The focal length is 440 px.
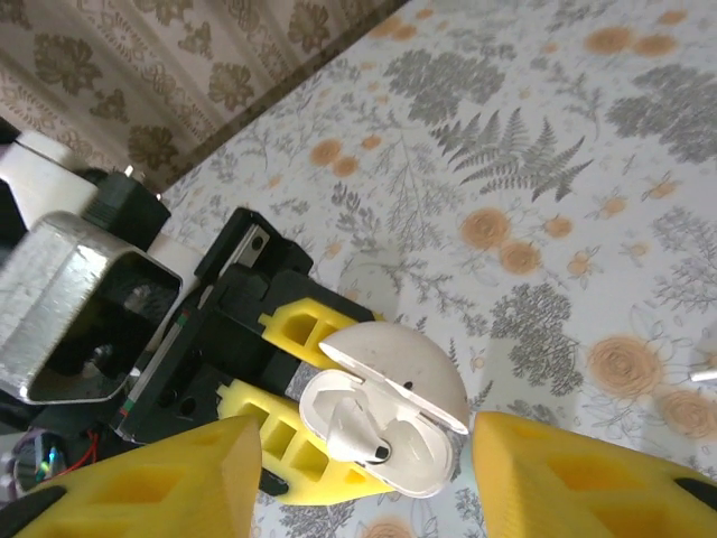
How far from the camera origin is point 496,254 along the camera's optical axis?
355 millimetres

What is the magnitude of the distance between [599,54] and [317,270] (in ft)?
1.128

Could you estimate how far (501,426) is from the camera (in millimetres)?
82

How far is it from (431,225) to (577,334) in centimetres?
15.1

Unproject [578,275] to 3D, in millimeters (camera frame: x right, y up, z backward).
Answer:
(160, -5, -321)

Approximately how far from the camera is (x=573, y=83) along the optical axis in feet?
1.358

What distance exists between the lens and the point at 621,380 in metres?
0.278

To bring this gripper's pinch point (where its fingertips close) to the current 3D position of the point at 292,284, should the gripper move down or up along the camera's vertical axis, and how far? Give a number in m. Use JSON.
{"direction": "up", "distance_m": 0.030}

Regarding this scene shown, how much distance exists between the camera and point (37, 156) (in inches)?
4.63

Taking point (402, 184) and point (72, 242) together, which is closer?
point (72, 242)

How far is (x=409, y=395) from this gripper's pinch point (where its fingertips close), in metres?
0.026

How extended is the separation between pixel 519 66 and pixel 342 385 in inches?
17.18

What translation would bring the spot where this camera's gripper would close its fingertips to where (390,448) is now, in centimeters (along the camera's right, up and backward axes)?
(0.7, -1.5, -3.0)

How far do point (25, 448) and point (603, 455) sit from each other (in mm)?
543

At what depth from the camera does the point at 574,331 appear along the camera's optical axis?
0.303 m

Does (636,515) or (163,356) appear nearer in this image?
(636,515)

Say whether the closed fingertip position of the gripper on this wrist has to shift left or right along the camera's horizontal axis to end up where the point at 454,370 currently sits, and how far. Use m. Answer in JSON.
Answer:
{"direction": "right", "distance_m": 0.024}

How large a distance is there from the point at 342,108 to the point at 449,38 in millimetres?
152

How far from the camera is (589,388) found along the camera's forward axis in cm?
28.2

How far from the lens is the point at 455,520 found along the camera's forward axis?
0.274m

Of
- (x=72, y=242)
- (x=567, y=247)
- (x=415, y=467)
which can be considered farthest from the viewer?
(x=567, y=247)

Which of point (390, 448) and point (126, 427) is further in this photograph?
point (126, 427)

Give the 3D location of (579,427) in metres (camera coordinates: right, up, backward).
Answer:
(0.138, -0.100, -0.274)

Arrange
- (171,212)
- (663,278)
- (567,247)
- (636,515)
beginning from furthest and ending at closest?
(171,212)
(567,247)
(663,278)
(636,515)

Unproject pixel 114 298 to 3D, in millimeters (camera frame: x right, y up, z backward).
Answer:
(-61, -7, -107)

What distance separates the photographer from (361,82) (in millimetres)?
540

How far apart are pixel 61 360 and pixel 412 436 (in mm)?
91
